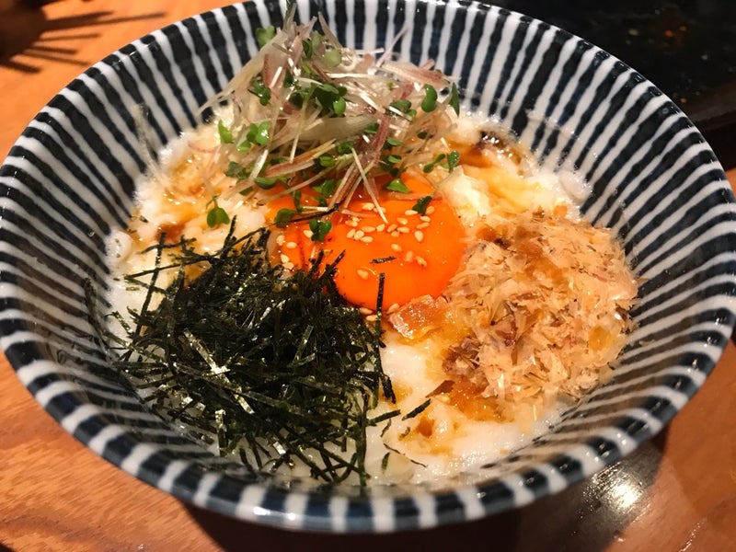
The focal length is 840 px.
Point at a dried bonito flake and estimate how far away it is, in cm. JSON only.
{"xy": [539, 308], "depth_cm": 17.2}
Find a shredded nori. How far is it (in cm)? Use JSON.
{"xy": [256, 358], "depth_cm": 16.6}
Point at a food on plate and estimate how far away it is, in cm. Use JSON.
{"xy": [359, 273], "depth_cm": 18.4}
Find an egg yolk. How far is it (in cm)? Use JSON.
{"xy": [380, 245], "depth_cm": 18.8}
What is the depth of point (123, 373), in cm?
16.5
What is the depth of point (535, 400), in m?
0.17
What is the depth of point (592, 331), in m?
0.17
